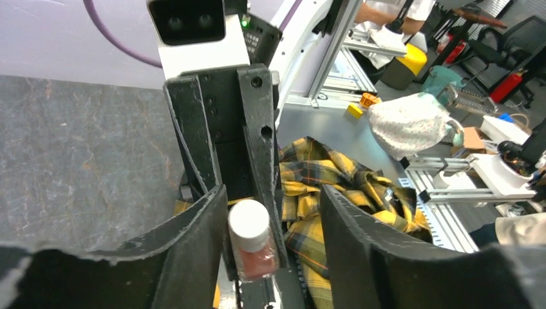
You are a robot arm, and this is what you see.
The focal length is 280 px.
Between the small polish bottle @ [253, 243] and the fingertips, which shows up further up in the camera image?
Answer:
In the camera image, the fingertips appear further up.
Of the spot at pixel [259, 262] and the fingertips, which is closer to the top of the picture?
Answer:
The fingertips are nearer the top of the picture than the spot at pixel [259, 262].
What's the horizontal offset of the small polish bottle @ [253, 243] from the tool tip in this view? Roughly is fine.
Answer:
Estimate: 9 mm left.
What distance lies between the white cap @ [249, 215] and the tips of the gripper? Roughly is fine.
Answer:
The white cap @ [249, 215] is 40 mm away.
